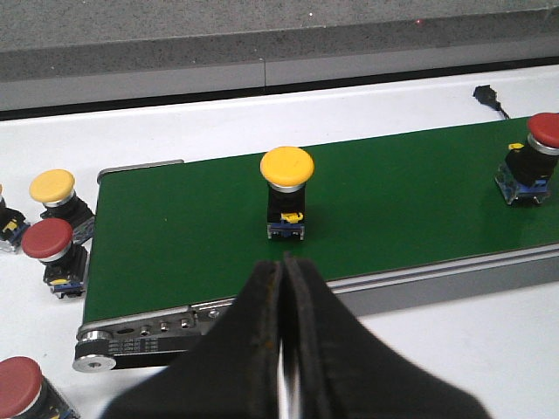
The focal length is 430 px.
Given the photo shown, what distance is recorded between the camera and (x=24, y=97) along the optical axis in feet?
1.799

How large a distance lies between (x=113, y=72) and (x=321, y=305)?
1.720ft

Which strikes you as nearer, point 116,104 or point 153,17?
point 153,17

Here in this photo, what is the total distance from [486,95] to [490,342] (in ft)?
1.108

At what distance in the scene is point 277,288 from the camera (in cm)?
9.9

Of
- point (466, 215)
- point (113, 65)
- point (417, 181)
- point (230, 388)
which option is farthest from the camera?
point (113, 65)

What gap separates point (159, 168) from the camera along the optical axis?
1.324 ft

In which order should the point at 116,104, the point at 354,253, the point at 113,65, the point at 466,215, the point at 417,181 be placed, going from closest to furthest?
1. the point at 354,253
2. the point at 466,215
3. the point at 417,181
4. the point at 113,65
5. the point at 116,104

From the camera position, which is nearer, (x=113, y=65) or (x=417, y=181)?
(x=417, y=181)

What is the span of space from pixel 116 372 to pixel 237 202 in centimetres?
16.8

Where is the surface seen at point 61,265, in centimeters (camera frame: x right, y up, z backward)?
(-18.1, -6.3, -35.8)

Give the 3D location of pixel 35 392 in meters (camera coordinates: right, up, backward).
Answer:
(-0.155, -0.128, -0.273)

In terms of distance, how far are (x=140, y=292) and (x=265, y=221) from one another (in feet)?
0.371

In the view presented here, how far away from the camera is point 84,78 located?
53.8cm

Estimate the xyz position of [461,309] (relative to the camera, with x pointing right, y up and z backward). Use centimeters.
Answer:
(16.1, -10.6, -38.3)

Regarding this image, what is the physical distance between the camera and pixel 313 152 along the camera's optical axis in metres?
0.416

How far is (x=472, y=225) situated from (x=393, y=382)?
32.7 centimetres

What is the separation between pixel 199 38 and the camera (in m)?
0.514

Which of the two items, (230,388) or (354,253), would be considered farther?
(354,253)

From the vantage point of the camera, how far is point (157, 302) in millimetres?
314

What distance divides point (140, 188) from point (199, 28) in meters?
0.239

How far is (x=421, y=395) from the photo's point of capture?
0.060m

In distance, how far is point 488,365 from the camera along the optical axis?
0.351 m
